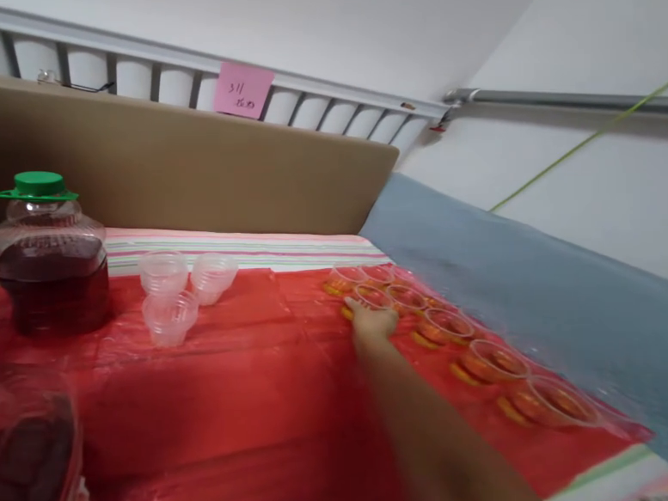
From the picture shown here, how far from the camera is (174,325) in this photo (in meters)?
0.33

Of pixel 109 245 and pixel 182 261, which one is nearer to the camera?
pixel 182 261

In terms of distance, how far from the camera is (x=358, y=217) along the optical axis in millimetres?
971

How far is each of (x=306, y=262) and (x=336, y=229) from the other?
32.1 centimetres

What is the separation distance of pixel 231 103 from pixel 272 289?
630 mm

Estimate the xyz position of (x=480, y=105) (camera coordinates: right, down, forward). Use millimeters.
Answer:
(436, -616, 1065)

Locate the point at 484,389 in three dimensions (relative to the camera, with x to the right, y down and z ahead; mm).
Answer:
(201, 271, 550)

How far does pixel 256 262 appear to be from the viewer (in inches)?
23.67

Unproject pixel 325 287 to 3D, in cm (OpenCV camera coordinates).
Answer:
(-1.9, 10.4, 62.0)

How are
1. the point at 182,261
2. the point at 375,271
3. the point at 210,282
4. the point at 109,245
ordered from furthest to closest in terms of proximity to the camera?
the point at 375,271 > the point at 109,245 > the point at 210,282 > the point at 182,261

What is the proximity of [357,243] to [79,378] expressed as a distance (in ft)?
2.61

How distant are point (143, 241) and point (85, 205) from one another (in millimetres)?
262

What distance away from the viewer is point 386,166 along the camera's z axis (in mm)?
886

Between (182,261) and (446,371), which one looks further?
(446,371)

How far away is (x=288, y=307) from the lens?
1.715 feet

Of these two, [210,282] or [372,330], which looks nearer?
[210,282]

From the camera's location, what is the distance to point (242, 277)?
52.3 centimetres

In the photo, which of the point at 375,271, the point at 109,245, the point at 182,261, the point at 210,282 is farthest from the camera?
the point at 375,271

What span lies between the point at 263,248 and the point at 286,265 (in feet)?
0.35

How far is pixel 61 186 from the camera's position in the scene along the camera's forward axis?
0.18 m

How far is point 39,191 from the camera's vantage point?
165 mm

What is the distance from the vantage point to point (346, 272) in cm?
62.2

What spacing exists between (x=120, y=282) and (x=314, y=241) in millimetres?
569
